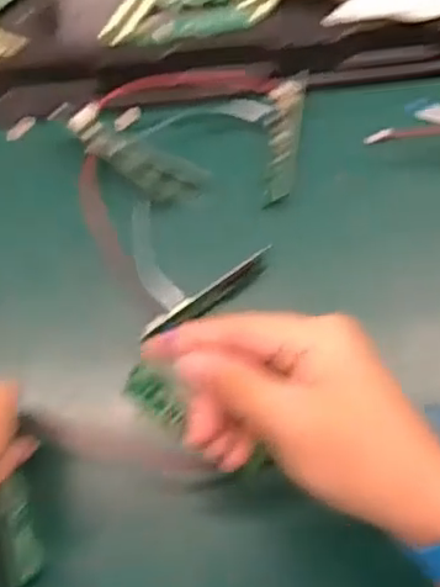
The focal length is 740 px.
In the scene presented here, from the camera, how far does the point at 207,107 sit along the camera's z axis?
45.9 cm

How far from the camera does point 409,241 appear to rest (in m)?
0.448

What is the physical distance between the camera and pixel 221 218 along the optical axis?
43.7 cm

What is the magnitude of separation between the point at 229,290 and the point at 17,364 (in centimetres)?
12.6

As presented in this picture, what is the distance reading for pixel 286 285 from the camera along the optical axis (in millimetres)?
433

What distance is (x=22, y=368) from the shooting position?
423 mm

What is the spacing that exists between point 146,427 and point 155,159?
0.155m

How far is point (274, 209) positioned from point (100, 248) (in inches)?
4.14

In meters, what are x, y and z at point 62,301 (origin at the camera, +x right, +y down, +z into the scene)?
(-0.090, 0.004, 0.428)

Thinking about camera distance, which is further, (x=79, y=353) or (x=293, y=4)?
(x=293, y=4)

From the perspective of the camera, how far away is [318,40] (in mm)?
448

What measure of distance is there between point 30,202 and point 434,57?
27.4 cm

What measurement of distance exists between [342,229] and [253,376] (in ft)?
0.549

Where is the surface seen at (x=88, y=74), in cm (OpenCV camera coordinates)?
(-8.2, -13.6, 45.4)

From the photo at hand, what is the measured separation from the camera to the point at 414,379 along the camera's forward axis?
1.433 ft

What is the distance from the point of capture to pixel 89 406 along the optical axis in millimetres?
415

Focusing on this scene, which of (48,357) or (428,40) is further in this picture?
(428,40)

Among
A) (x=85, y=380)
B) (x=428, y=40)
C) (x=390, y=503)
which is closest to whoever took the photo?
(x=390, y=503)

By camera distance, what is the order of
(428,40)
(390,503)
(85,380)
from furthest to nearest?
(428,40)
(85,380)
(390,503)

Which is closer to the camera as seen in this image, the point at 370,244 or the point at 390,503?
the point at 390,503

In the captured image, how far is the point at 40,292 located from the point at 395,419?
0.738 ft

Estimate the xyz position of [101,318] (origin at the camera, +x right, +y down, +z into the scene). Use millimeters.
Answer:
(-67, 14, 425)

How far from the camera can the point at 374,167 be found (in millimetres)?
457
